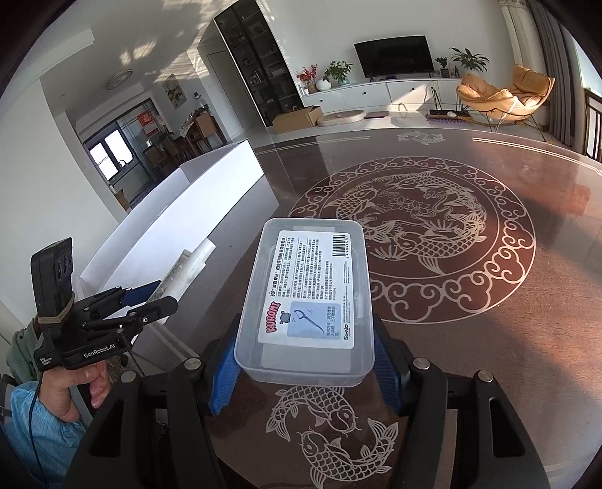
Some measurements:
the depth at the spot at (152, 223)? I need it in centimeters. 31.9
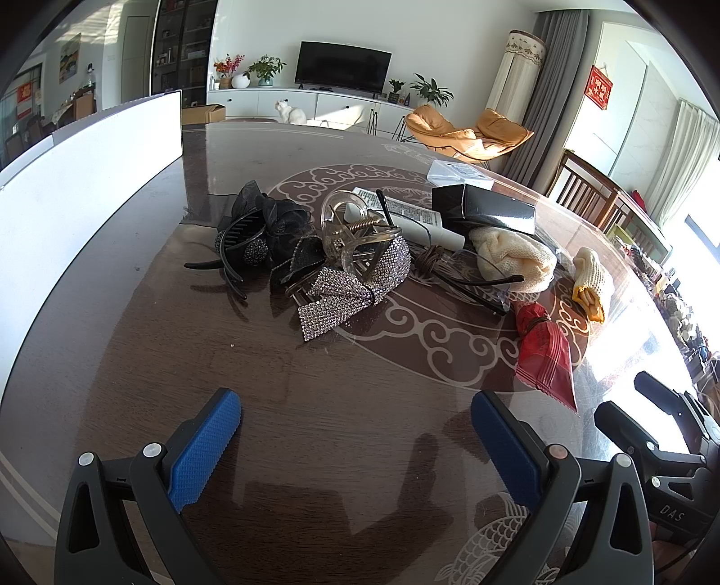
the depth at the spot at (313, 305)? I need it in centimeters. 13.8
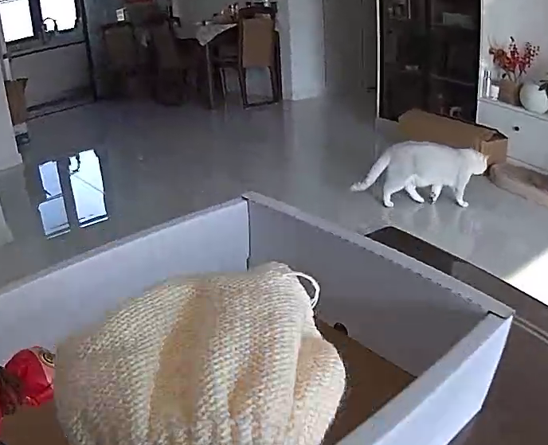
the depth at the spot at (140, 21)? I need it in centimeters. 517.5
